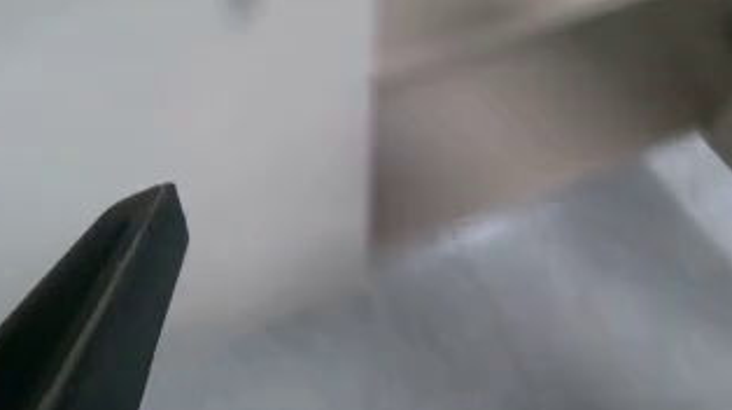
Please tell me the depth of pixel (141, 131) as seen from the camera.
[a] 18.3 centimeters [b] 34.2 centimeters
[b]
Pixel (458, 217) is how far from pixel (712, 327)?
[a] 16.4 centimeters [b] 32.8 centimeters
[b]
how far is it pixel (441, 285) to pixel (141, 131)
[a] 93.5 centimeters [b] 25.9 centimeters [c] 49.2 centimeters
[c]
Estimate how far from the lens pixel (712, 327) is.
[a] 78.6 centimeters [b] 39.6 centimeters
[a]
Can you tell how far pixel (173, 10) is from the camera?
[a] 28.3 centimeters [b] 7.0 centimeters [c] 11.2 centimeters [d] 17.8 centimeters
[a]
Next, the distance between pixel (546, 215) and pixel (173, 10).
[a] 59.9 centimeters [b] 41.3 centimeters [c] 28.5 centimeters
[a]
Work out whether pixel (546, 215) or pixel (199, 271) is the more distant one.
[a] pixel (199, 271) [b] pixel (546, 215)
[b]
